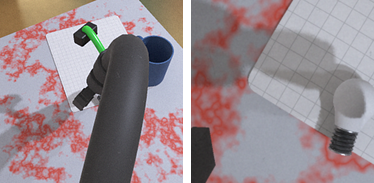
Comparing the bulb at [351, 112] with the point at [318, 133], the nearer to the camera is the bulb at [351, 112].
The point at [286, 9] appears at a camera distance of 218 millimetres.
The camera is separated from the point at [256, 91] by 222 millimetres.
